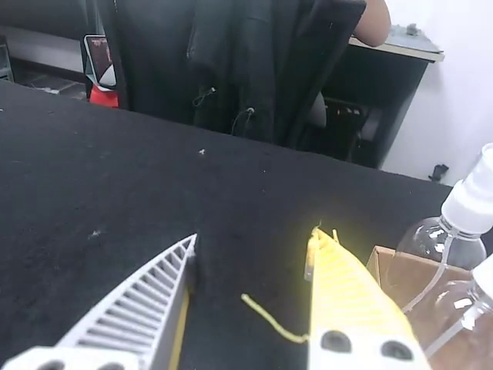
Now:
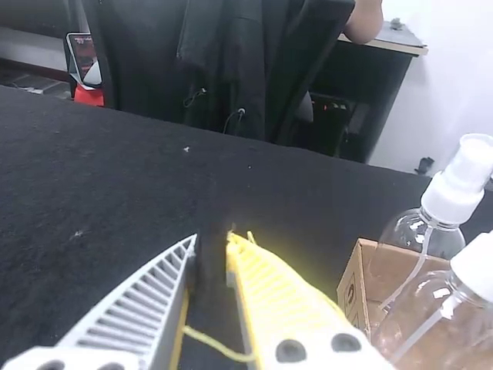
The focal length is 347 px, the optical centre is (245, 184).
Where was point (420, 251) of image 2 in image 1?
[439, 261]
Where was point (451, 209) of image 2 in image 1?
[472, 218]
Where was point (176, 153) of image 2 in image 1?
[191, 156]
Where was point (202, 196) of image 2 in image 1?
[216, 199]
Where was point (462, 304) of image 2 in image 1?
[484, 314]
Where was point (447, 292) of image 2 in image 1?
[469, 303]
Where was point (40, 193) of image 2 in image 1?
[59, 193]
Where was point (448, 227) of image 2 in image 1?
[469, 237]
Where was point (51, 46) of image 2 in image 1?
[68, 48]
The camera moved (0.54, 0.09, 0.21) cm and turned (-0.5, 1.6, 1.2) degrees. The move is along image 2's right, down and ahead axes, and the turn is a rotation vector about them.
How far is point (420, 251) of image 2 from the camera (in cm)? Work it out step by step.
Same point in image 1: (439, 261)
Lens distortion: small
Without the rotation = (439, 261) rotated by (0.5, -1.6, -1.2) degrees = (428, 253)
Parallax in x = 428 - 420 = 8 px, too small to triangulate
Depth by eye: about 19.3 cm
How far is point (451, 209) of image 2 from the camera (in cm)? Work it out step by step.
Same point in image 1: (472, 218)
Lens distortion: small
Without the rotation = (472, 218) rotated by (0.5, -1.6, -1.2) degrees = (459, 210)
Parallax in x = 459 - 451 = 8 px, too small to triangulate
Depth by eye: about 16.4 cm
